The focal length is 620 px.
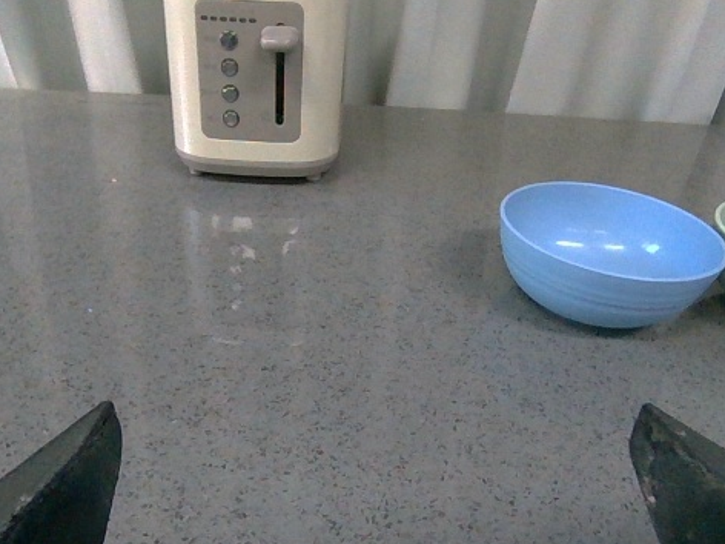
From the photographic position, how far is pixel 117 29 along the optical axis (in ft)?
2.422

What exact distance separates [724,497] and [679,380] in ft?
1.004

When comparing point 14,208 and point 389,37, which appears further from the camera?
point 389,37

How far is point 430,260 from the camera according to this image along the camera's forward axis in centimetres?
45.6

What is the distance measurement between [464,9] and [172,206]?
0.452 meters

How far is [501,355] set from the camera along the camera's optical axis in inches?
14.24

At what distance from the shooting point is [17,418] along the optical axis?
0.284 m

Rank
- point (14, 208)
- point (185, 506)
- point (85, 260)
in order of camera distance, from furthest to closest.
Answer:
1. point (14, 208)
2. point (85, 260)
3. point (185, 506)

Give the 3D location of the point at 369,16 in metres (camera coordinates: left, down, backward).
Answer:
(-0.007, -0.310, -0.758)

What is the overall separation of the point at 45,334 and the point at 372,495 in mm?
213

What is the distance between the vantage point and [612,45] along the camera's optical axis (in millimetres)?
786

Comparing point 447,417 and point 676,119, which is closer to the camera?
point 447,417

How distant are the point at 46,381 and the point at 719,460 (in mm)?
310

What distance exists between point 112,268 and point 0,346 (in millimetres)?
99

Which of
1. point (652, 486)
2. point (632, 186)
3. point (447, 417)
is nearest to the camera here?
point (652, 486)

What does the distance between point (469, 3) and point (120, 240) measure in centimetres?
51.8

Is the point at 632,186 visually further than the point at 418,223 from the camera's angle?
Yes

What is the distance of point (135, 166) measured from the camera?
0.575 meters

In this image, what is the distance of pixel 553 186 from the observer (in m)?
0.448

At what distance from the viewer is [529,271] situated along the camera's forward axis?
0.375m

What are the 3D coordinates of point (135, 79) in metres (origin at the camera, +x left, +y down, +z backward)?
(0.291, -0.247, -0.773)

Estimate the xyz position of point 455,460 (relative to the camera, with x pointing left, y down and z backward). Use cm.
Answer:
(-4.3, 8.8, -28.9)

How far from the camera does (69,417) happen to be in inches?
11.34
